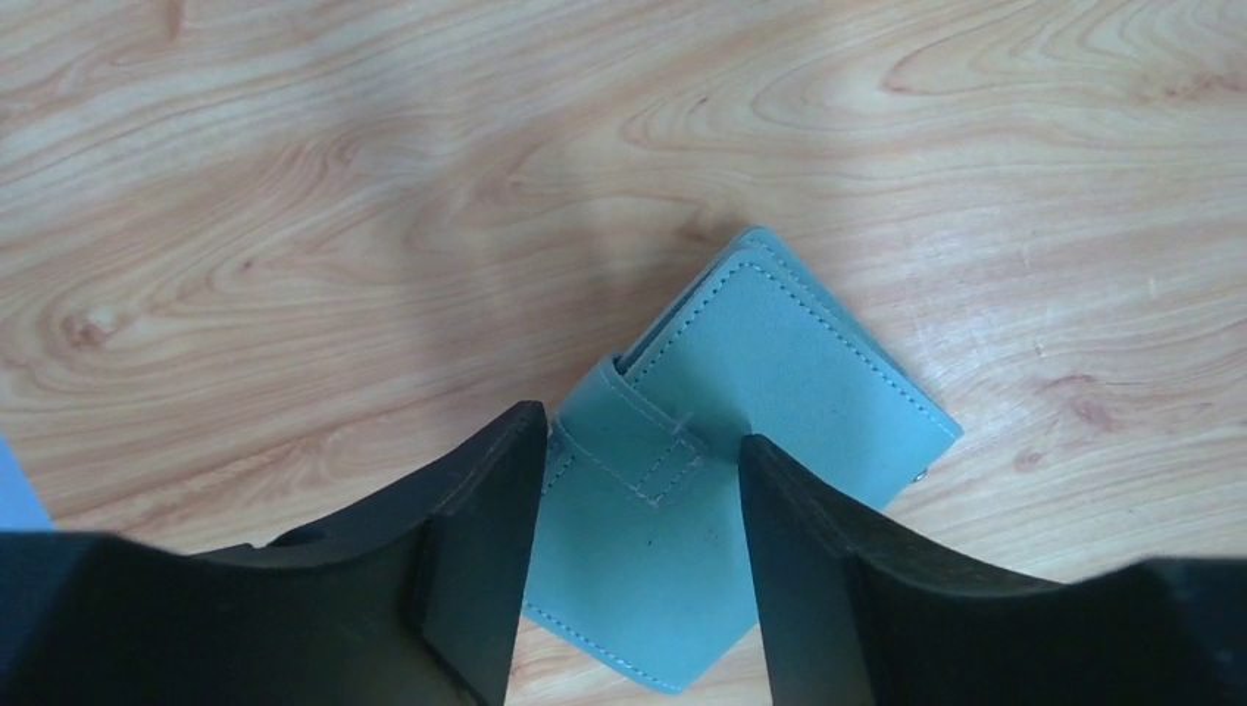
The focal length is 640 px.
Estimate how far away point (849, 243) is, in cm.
15.5
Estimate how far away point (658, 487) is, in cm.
14.6
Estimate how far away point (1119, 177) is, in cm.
15.0
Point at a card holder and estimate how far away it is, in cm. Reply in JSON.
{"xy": [755, 361], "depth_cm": 14.0}
